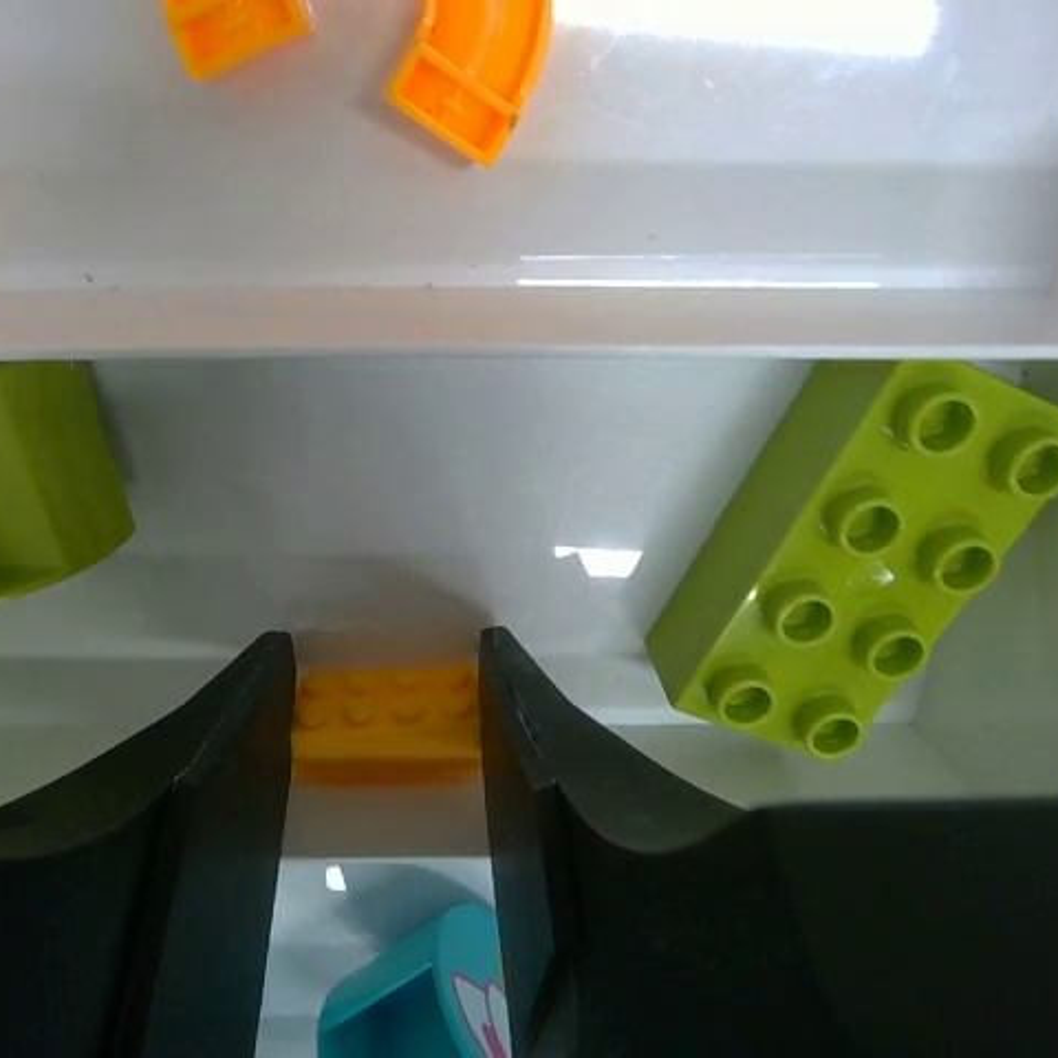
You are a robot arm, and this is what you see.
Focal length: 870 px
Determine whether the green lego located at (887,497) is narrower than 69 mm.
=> Yes
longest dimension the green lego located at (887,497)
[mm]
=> I'd guess 60 mm.
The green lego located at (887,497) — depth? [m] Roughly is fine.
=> Estimated at 0.12 m.
